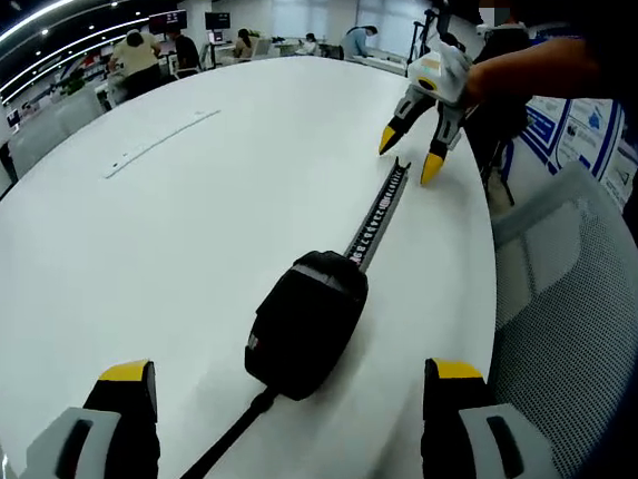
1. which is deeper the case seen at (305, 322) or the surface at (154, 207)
the surface at (154, 207)
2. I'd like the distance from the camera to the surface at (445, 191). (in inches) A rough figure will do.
13 inches
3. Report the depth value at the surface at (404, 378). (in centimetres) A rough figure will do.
16 centimetres
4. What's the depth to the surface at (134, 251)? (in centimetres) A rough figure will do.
20 centimetres
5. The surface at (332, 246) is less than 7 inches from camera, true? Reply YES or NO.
NO
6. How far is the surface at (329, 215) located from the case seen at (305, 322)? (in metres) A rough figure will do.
0.17 metres
